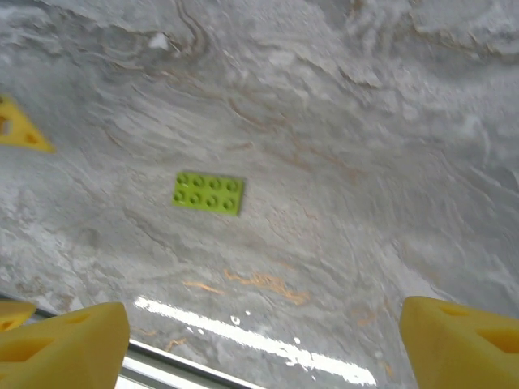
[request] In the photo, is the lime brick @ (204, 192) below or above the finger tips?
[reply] Above.
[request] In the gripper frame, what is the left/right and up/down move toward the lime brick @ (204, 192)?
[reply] Left 5.0 cm, down 4.7 cm.
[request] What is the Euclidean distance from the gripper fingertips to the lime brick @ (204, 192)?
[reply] Around 20.1 cm.
